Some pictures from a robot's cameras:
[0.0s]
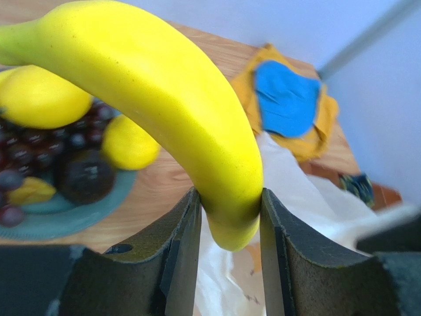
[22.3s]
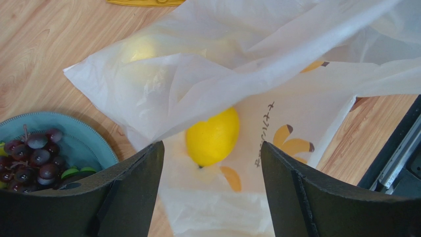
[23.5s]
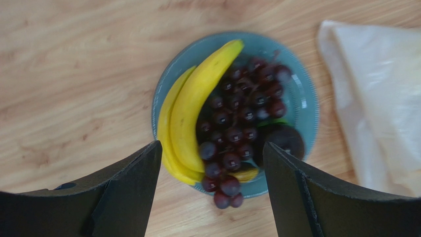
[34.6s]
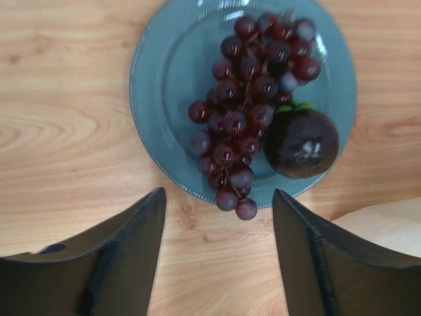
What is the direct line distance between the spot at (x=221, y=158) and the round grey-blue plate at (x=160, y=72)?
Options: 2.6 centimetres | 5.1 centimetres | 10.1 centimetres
10.1 centimetres
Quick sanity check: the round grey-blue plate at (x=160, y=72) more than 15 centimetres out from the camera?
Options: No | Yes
Yes
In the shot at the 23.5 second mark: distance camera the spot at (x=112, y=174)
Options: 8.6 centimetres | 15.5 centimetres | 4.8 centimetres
8.6 centimetres
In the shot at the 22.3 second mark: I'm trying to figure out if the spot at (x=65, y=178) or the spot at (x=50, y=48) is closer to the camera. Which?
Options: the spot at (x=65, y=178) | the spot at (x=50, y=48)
the spot at (x=65, y=178)
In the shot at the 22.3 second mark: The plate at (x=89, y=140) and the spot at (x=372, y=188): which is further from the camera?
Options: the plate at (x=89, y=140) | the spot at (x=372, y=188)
the spot at (x=372, y=188)
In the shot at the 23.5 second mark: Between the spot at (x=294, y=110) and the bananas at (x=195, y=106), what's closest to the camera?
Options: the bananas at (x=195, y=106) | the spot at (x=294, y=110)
the bananas at (x=195, y=106)
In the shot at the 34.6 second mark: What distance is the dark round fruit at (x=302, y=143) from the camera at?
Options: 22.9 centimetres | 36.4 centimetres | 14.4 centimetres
22.9 centimetres
